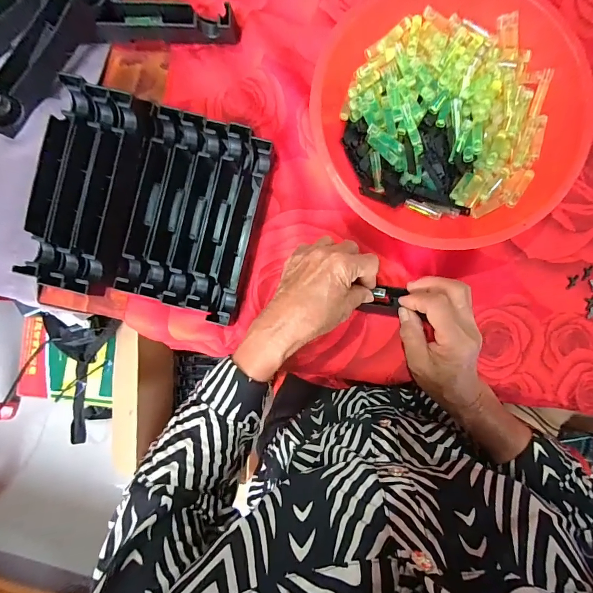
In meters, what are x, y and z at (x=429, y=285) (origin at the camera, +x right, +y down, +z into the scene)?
(0.125, -0.008, 0.329)

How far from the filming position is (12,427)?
1.02 metres

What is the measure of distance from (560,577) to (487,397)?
0.537ft

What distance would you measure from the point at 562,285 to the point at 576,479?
202 millimetres

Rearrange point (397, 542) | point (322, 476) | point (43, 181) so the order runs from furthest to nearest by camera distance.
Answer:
1. point (43, 181)
2. point (322, 476)
3. point (397, 542)

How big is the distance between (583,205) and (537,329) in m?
0.15

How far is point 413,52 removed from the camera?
1.195ft

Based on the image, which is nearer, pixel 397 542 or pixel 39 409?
pixel 397 542

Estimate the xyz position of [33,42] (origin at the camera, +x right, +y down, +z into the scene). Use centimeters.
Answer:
(-25.3, -24.6, 40.9)

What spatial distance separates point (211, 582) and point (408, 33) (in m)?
0.48

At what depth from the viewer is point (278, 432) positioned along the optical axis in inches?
17.29

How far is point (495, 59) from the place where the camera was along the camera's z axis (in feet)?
1.18

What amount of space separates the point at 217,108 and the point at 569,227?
1.354 ft

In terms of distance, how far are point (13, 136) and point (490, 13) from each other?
0.51m

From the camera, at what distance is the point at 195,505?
0.977 ft

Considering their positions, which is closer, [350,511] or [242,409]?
[350,511]

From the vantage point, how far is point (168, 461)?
0.997 ft

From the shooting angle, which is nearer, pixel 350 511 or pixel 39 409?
pixel 350 511

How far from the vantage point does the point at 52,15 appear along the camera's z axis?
0.41 metres

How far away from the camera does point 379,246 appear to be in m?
0.40

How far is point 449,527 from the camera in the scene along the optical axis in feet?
0.69

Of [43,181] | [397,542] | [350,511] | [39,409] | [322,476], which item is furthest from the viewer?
[39,409]

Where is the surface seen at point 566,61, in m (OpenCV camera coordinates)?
(0.248, -0.213, 0.328)
